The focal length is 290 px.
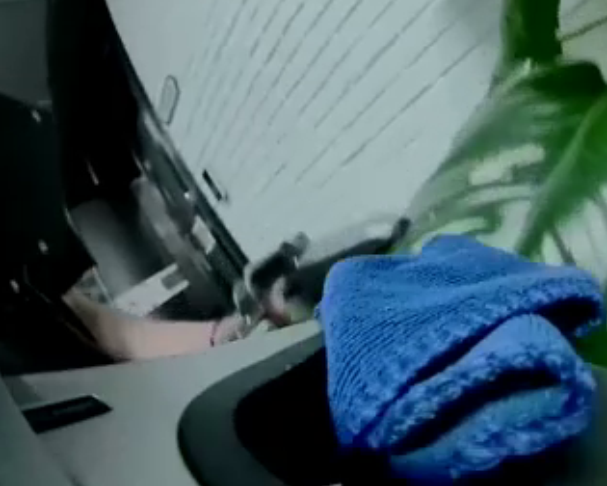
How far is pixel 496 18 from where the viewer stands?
14.79 inches

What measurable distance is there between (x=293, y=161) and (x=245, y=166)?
10.89 inches

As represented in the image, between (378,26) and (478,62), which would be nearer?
(478,62)

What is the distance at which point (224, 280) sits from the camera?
242.9cm

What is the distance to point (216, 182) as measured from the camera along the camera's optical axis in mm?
1369

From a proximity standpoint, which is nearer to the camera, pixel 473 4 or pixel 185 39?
pixel 473 4

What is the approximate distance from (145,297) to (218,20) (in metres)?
2.900

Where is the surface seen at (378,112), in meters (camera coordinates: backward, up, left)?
(-0.671, 0.327, -0.183)

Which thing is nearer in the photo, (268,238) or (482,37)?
(482,37)

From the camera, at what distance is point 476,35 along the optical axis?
42.1 cm

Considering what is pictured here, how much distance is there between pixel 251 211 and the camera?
1.291 metres

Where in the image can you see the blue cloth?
[455,340]

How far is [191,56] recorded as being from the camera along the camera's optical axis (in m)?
1.055

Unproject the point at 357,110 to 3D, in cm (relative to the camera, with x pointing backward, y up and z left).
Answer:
(-70.7, 34.5, -13.4)

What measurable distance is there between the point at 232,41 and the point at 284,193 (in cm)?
57.5

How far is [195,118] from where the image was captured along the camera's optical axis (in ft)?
4.062

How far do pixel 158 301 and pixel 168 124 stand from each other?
2221 millimetres

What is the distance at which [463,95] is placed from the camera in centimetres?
51.1
